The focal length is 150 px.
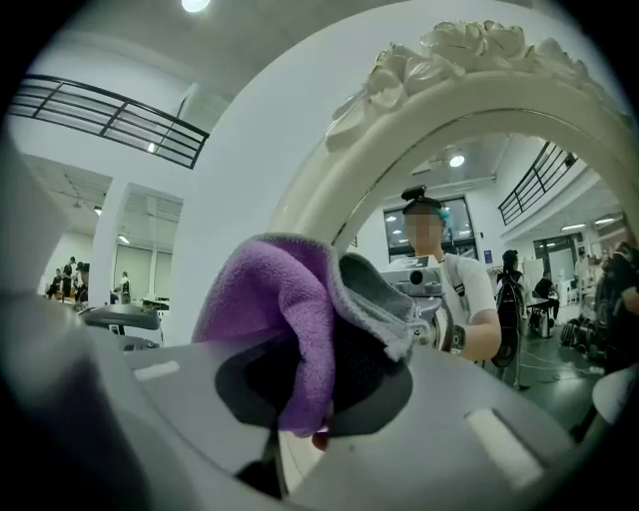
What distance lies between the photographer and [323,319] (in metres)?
0.084

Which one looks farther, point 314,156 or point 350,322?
point 314,156

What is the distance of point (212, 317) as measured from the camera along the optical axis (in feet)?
0.270

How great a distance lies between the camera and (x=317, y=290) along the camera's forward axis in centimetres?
9.0

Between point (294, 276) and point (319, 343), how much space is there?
1.69 inches

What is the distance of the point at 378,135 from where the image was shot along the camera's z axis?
81 mm

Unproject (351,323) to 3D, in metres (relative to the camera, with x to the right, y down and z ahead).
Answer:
(0.019, 0.043, 0.082)

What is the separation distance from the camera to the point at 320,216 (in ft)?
0.331

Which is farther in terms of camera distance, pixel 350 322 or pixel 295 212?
pixel 295 212

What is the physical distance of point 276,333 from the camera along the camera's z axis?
3.17 inches

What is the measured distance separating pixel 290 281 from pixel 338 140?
0.101 meters

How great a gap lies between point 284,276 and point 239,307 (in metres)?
0.039

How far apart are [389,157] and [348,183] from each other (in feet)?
0.116

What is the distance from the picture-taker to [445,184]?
410.5 centimetres

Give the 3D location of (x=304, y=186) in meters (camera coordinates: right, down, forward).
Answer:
(-0.011, -0.047, 0.105)

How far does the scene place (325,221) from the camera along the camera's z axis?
10.3 centimetres

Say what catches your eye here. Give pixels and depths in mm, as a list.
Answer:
- purple cloth (268, 308): 95 mm
